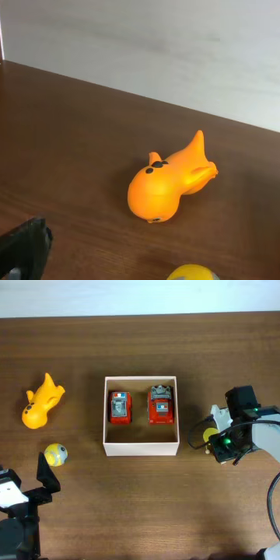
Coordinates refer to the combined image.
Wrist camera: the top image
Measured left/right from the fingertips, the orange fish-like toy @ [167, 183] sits 0.4 centimeters left.
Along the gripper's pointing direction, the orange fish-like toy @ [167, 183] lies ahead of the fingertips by 16.5 centimeters.
